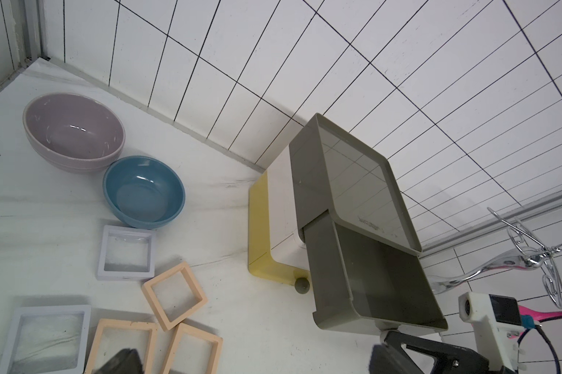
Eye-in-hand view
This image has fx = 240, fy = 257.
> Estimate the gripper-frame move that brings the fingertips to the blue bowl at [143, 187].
left by 17.5 cm, down by 5.6 cm, forward by 32.9 cm
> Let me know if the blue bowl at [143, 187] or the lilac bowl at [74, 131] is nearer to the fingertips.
blue bowl
